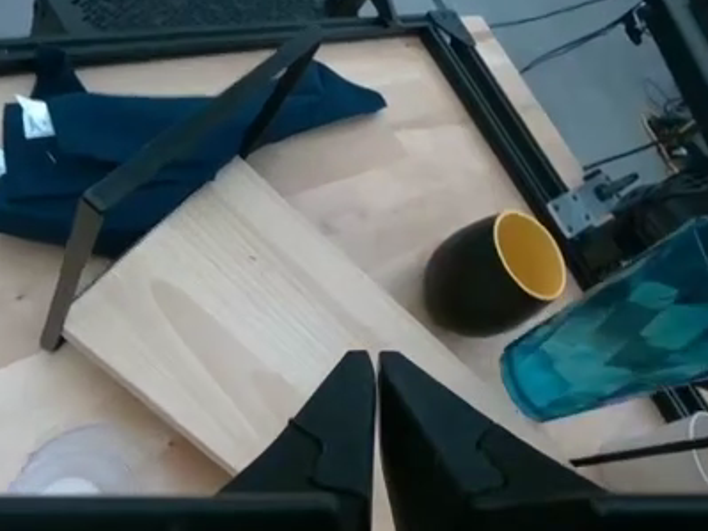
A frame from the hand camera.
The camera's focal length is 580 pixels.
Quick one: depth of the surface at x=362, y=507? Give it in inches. 2.3
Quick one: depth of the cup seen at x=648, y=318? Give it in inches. 13.5
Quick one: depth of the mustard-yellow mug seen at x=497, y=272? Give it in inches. 19.1
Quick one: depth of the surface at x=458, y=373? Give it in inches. 19.2
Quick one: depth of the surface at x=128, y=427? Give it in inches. 14.3
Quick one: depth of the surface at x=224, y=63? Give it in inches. 21.5
